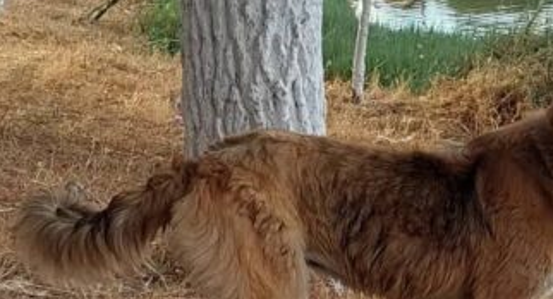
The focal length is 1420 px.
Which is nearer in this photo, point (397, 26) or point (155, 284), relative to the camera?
point (155, 284)

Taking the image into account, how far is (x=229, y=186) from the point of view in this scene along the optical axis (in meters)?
4.42

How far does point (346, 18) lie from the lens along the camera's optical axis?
57.2 ft

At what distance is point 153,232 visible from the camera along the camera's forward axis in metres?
4.55

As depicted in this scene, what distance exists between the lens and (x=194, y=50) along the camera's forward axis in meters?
6.73

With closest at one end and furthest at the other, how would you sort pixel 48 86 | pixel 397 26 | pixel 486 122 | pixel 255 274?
pixel 255 274 < pixel 48 86 < pixel 486 122 < pixel 397 26

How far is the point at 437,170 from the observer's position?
4.87m

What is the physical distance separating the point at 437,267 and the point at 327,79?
30.9 ft

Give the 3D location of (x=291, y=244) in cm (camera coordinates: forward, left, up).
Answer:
(448, -5, -30)

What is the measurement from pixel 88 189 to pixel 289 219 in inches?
142

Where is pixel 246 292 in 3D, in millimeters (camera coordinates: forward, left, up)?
(4365, 90, -436)

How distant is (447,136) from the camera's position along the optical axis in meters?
12.2

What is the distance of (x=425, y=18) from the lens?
71.1ft

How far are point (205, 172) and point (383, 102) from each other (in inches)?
354

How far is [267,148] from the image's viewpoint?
4.57 metres

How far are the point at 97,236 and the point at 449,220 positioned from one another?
117cm

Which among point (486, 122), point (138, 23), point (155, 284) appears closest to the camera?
point (155, 284)

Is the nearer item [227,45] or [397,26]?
[227,45]

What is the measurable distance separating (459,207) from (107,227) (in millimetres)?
1190

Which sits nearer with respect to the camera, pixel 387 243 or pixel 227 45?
pixel 387 243

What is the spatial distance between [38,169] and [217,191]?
4.02 metres

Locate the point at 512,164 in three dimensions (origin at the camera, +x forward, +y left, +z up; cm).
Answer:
(491, -82, -5)

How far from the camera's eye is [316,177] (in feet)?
15.1
